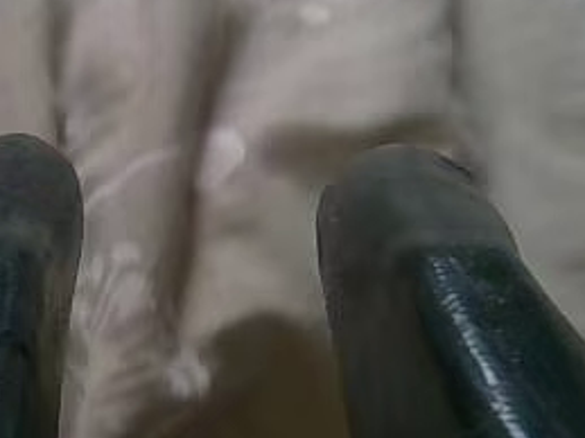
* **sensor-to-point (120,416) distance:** 0.24 m
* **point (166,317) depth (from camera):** 0.25 m
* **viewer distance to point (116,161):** 0.27 m
